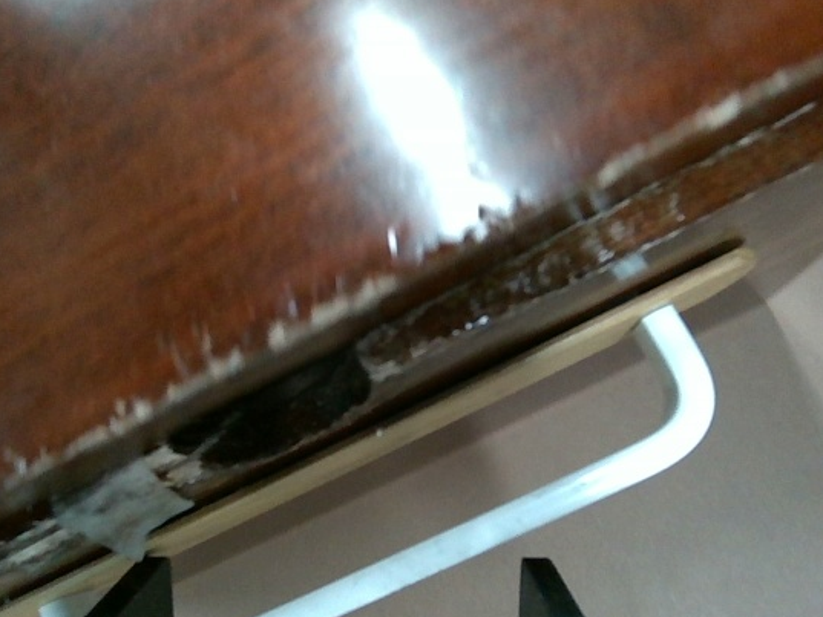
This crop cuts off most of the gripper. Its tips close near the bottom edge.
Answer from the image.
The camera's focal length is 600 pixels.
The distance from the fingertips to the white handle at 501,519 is 60 millimeters.
